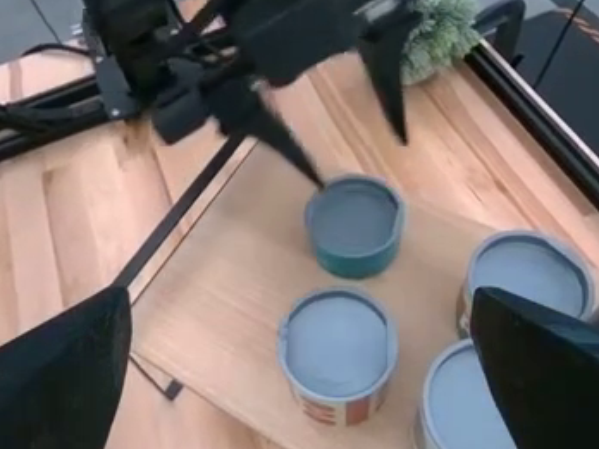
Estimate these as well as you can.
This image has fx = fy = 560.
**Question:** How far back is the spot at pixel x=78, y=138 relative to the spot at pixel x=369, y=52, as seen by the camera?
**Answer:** 0.364 m

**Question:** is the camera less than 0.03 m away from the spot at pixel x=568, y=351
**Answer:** Nope

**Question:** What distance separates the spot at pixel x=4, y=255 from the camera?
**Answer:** 0.589 m

